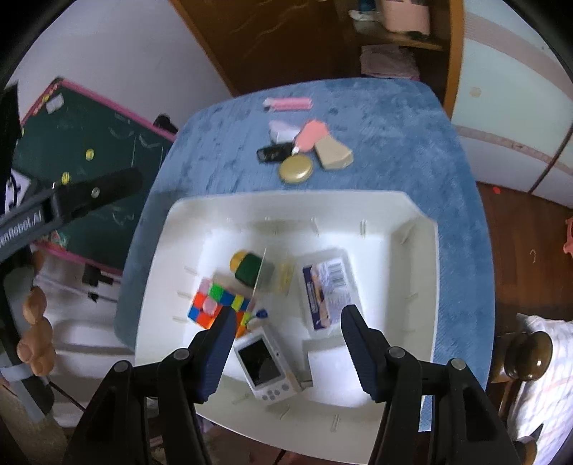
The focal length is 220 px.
Pixel (x=242, y=169) appears at a camera distance of 36 cm.
Between pixel (x=441, y=331) and pixel (x=327, y=86), the one that lies farther from the camera is pixel (x=327, y=86).
The nearer to the camera, of pixel (x=462, y=325) and pixel (x=389, y=140), is pixel (x=462, y=325).
Between pixel (x=300, y=371) and pixel (x=408, y=111), the one more in the foreground is pixel (x=300, y=371).
Measured in 3D, the distance from pixel (x=441, y=331) to pixel (x=242, y=169) is 38 cm.
